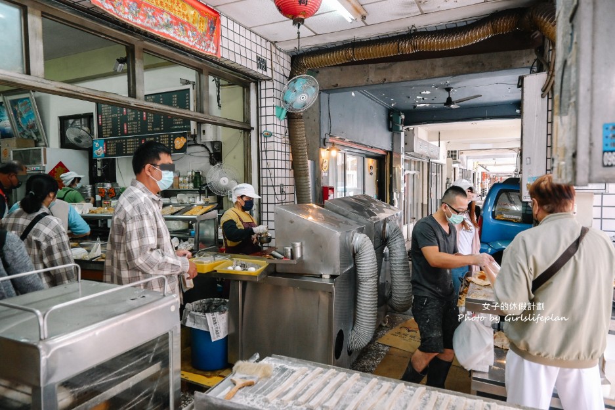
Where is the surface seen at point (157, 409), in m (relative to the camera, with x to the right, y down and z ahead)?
(-0.58, 0.79, 1.45)

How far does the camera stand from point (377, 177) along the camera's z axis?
10562 mm

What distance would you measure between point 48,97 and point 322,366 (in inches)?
369

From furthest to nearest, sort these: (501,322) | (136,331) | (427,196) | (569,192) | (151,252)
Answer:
1. (427,196)
2. (501,322)
3. (151,252)
4. (569,192)
5. (136,331)

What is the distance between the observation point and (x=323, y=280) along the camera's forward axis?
3518mm

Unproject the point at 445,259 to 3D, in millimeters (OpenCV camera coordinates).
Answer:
(1128, 448, 3072)

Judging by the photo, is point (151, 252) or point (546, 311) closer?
point (546, 311)

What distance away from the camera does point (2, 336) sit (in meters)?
1.11

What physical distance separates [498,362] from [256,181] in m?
3.93

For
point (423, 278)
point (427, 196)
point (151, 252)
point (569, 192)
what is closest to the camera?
point (569, 192)

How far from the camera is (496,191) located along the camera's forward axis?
6039mm

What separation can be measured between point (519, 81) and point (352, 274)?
3.44 meters

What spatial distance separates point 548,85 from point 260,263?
3.56 meters

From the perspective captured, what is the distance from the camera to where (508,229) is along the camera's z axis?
577 cm

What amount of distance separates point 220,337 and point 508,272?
2759 mm

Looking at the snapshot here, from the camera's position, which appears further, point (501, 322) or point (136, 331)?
point (501, 322)

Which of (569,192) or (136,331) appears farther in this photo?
(569,192)

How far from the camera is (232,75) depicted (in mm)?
5305

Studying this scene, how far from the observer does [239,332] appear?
12.7 ft

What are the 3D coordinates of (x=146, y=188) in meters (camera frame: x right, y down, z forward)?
(-1.27, -0.13, 2.95)

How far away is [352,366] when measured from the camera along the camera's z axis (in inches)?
162

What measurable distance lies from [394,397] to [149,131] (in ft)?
22.4

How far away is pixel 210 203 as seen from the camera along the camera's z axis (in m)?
6.55
